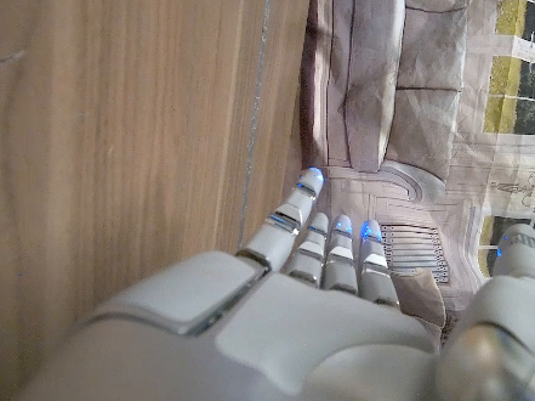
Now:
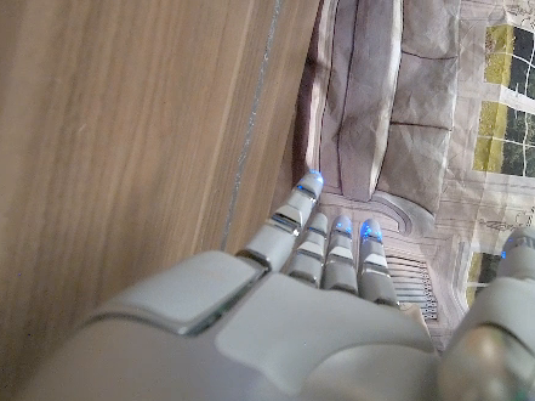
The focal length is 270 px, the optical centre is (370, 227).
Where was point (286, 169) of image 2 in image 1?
[295, 144]
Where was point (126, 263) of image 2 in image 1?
[161, 254]
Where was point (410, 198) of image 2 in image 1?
[420, 166]
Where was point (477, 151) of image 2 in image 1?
[488, 111]
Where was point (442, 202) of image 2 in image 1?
[452, 167]
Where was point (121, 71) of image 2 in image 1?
[134, 91]
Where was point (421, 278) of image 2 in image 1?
[432, 244]
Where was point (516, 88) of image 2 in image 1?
[531, 37]
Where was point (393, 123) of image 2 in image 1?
[399, 88]
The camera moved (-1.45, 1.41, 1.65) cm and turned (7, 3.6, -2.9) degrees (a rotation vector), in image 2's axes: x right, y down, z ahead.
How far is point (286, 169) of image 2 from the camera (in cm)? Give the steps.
In image 1: (295, 144)
Lens distortion: small, but non-square pixels can throw off triangulation
Depth by eye ≈ 59.7 cm
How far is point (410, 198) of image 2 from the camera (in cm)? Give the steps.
In image 1: (420, 166)
Lens distortion: small
Without the rotation = (420, 166) rotated by (-7, -3.6, 2.9) degrees = (404, 202)
Shift in x = 404 - 410 = -6 px, too small to triangulate
Depth by eye ≈ 68.3 cm
